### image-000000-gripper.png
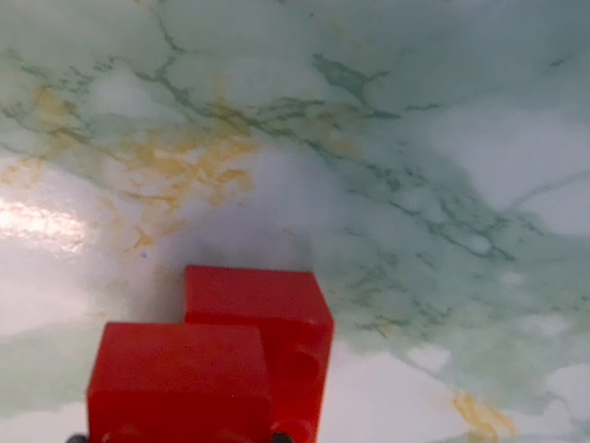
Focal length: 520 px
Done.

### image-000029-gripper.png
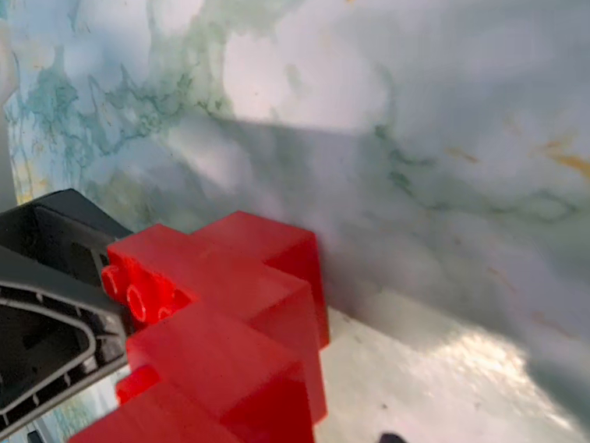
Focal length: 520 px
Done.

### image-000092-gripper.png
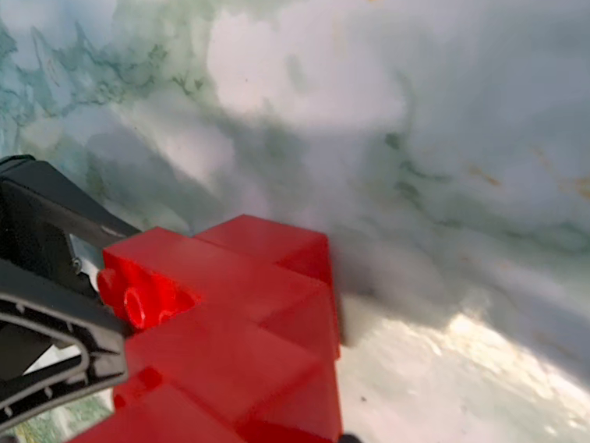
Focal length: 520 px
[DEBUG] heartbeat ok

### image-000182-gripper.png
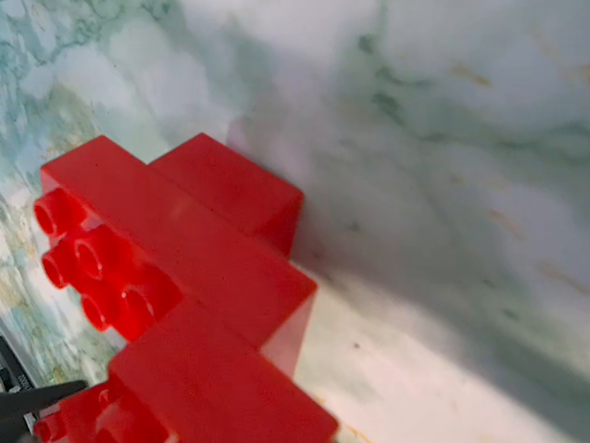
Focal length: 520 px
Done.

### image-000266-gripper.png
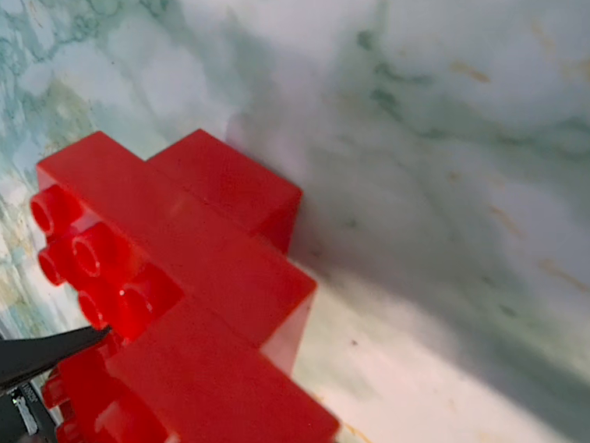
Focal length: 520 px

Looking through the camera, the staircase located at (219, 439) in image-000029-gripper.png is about 92 mm away.
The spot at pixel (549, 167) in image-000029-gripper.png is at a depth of 99 mm.
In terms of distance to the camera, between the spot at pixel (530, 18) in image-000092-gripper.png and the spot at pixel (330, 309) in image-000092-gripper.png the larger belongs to the spot at pixel (330, 309) in image-000092-gripper.png.
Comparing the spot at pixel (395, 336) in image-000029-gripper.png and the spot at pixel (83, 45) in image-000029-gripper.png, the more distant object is the spot at pixel (83, 45) in image-000029-gripper.png.
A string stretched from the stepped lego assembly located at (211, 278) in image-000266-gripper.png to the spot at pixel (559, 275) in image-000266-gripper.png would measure 53 mm.
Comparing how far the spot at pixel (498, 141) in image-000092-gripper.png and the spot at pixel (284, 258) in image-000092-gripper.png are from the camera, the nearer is the spot at pixel (498, 141) in image-000092-gripper.png.
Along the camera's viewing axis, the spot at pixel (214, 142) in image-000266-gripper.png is 127 mm out.
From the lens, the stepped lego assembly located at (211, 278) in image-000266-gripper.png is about 99 mm away.
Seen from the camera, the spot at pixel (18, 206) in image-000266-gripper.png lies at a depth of 284 mm.
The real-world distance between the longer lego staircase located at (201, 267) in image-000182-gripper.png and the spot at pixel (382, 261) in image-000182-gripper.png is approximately 35 mm.
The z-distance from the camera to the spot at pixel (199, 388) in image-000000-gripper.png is 85 mm.
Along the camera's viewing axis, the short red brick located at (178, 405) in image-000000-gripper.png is 83 mm out.
